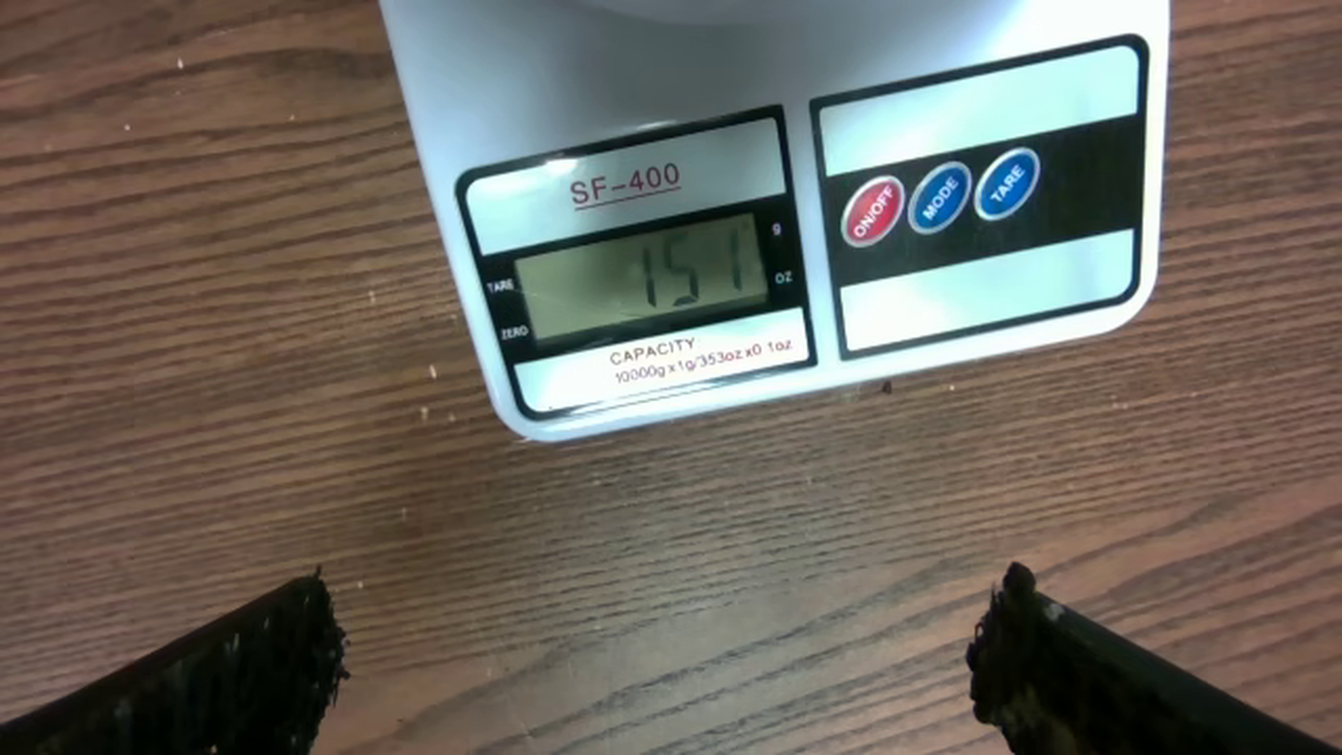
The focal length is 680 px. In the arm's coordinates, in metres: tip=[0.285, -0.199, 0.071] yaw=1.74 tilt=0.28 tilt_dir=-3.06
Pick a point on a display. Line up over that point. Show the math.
Display: pixel (678, 271)
Going straight down, the gripper lands at: (662, 455)
Offset right in the picture ≈ 0.003 m
Offset up in the picture ≈ 0.047 m
Picture right, in the arm's axes = (cos(yaw), sin(yaw)) = (cos(1.74), sin(1.74)) = (-0.168, 0.986)
Picture up, in the arm's axes = (-sin(yaw), cos(yaw)) = (-0.986, -0.168)
Move = offset right * picture right + offset up * picture up = 0.003 * (-0.168, 0.986) + 0.047 * (-0.986, -0.168) = (-0.047, -0.005) m
Goal = tip + move = (0.285, -0.199) + (-0.047, -0.005) = (0.238, -0.204) m
Length of the move = sqrt((-0.047)^2 + (-0.005)^2) = 0.047 m
Lined up before the move (within 0.02 m)? 0.047 >= 0.02, so no
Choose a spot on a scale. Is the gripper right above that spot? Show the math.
Scale: pixel (785, 198)
Going straight down, the gripper lands at: (662, 455)
Offset right in the picture ≈ 0.025 m
Offset up in the picture ≈ 0.063 m
Picture right, in the arm's axes = (cos(yaw), sin(yaw)) = (cos(1.74), sin(1.74)) = (-0.168, 0.986)
Picture up, in the arm's axes = (-sin(yaw), cos(yaw)) = (-0.986, -0.168)
Move = offset right * picture right + offset up * picture up = 0.025 * (-0.168, 0.986) + 0.063 * (-0.986, -0.168) = (-0.066, 0.014) m
Goal = tip + move = (0.285, -0.199) + (-0.066, 0.014) = (0.219, -0.185) m
Length of the move = sqrt((-0.066)^2 + 0.014^2) = 0.067 m
Lined up (within 0.02 m)? 0.067 >= 0.02, so no
